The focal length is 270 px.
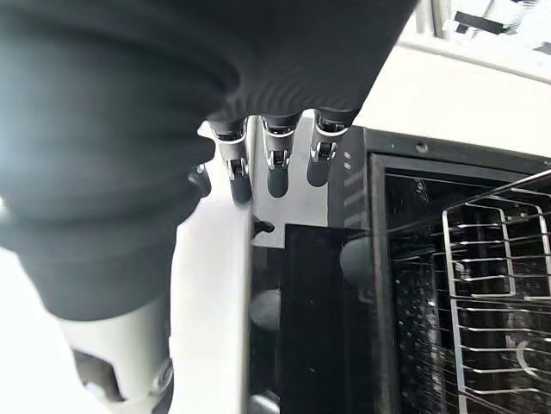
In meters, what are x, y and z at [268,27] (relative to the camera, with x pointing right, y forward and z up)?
(0.001, 0.051, 0.036)

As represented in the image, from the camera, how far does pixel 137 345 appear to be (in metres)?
0.070

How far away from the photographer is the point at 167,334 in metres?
0.082

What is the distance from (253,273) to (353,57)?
16.1cm

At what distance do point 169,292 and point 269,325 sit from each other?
140mm

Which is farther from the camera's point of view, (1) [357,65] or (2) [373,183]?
(2) [373,183]

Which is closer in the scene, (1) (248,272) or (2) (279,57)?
(2) (279,57)

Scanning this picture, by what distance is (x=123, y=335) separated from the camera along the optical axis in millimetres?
66

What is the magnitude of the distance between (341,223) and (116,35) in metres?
0.214

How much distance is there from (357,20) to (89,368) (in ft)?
0.329

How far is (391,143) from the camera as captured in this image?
257 millimetres

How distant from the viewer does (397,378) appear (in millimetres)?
220

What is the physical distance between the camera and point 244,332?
0.172 meters

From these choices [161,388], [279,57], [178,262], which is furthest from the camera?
[178,262]

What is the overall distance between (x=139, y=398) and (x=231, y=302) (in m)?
0.095

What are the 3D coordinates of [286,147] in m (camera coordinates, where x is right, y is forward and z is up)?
(0.014, 0.154, 0.042)

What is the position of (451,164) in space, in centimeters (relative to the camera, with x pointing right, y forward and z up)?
(18.7, 26.7, 5.6)

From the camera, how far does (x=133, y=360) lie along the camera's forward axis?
72 millimetres

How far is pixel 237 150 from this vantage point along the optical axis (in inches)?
6.06

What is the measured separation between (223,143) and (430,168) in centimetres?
21.6

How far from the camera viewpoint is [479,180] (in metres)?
0.269

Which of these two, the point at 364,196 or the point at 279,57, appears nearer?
the point at 279,57

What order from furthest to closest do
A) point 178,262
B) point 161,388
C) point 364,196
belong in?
point 364,196 > point 178,262 > point 161,388
